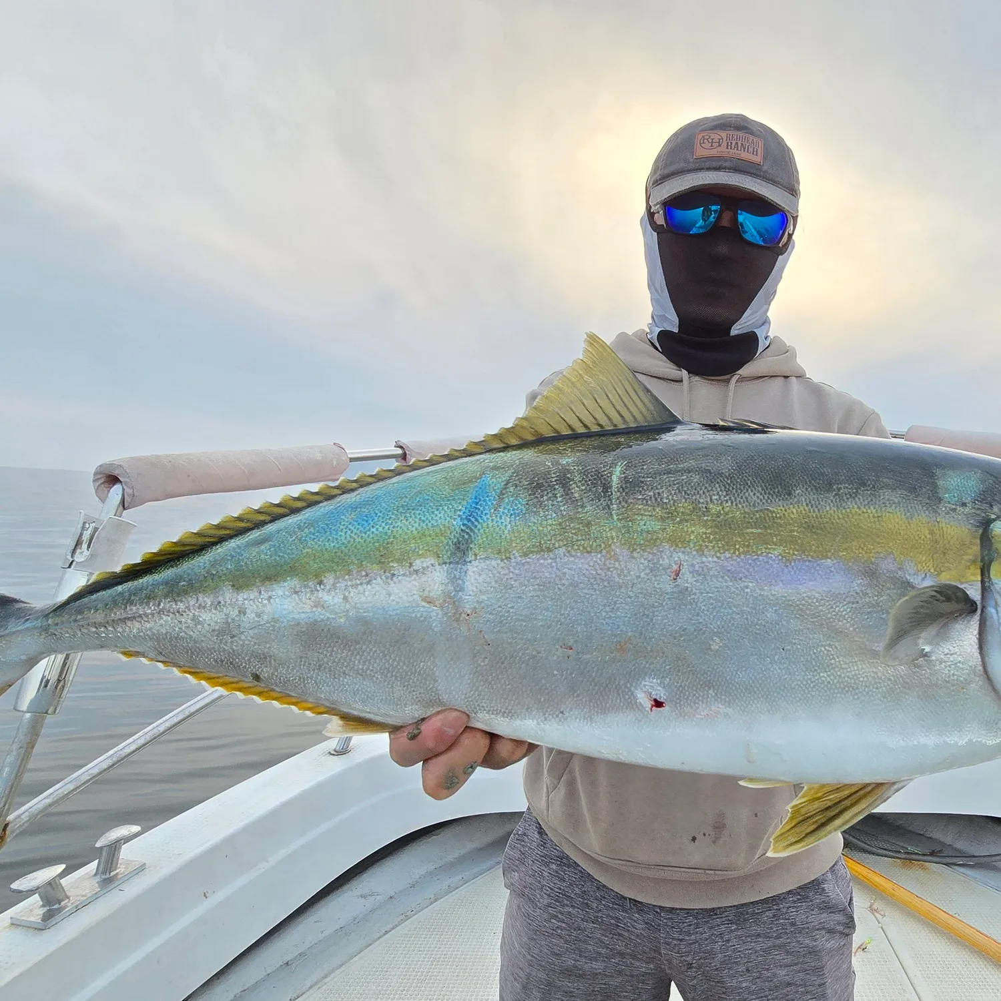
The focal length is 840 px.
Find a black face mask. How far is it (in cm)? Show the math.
Pixel: (712, 297)
Edge pixels: (708, 374), (716, 225)
Size in the image = √((716 − 708)² + (374 − 225)²) = 149 px
Actual size ≈ 16.9 cm
Distance from the camera = focal length × actual size / size in the image = 840 × 16.9 / 149 = 95.3 cm
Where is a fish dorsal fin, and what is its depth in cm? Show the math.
Pixel: (546, 418)
Edge pixels: (66, 598), (642, 384)
Size in the image = √((642 − 66)² + (598 − 384)²) = 614 px
Actual size ≈ 53.8 cm
Distance from the camera = focal length × actual size / size in the image = 840 × 53.8 / 614 = 73.6 cm
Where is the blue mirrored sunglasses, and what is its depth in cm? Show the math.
Pixel: (710, 209)
Edge pixels: (664, 208), (789, 225)
Size in the image = √((789 − 664)² + (225 − 208)²) = 126 px
Actual size ≈ 14.3 cm
Distance from the camera = focal length × actual size / size in the image = 840 × 14.3 / 126 = 95.3 cm
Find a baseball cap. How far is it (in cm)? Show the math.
Pixel: (727, 161)
Edge pixels: (654, 159), (795, 165)
Size in the image = √((795 − 654)² + (165 − 159)²) = 141 px
Actual size ≈ 15.6 cm
Distance from the camera = focal length × actual size / size in the image = 840 × 15.6 / 141 = 92.9 cm
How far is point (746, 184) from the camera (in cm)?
92.4
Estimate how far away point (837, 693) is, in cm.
63.1
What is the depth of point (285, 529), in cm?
74.6
